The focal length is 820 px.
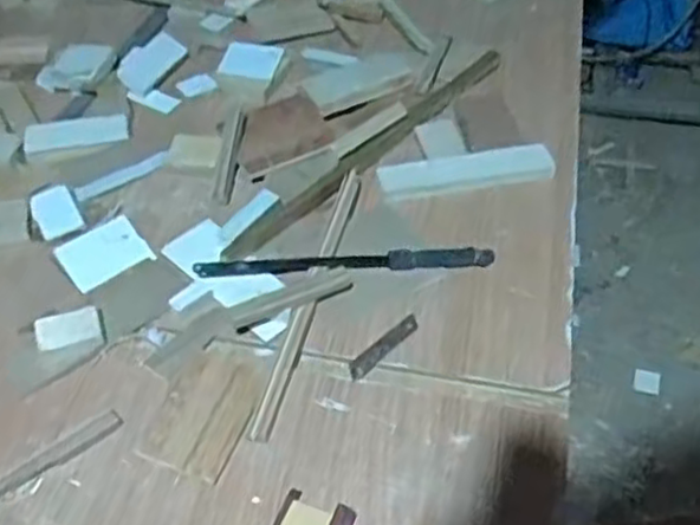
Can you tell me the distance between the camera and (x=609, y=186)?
1933mm

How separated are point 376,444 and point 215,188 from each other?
349 mm

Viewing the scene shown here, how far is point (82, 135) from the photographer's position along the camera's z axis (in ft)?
3.121

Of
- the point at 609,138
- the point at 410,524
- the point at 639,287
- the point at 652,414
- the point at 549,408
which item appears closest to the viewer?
the point at 410,524

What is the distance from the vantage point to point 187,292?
0.792 metres

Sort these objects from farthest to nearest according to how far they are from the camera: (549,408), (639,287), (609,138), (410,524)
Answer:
(609,138) > (639,287) > (549,408) > (410,524)

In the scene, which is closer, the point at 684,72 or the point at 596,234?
the point at 596,234

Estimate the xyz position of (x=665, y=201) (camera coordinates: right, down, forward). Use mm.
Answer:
(737, -142, 1910)

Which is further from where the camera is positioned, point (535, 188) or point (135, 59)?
point (135, 59)

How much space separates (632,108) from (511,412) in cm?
155.7

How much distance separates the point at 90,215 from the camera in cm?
89.6

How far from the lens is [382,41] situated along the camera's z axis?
1.067 metres

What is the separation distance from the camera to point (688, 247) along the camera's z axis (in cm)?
180.3

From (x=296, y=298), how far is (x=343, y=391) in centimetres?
10.5

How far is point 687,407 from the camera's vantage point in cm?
157.3

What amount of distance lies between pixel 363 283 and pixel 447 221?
0.120 metres

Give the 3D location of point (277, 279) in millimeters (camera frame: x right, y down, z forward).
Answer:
(-73, 17, 813)

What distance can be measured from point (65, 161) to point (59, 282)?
0.600ft

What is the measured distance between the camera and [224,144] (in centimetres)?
93.7

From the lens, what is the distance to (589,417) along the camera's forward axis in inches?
61.02

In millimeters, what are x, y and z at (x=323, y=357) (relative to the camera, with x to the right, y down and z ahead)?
(-25, 90, 770)

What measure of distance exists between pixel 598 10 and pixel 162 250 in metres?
1.583
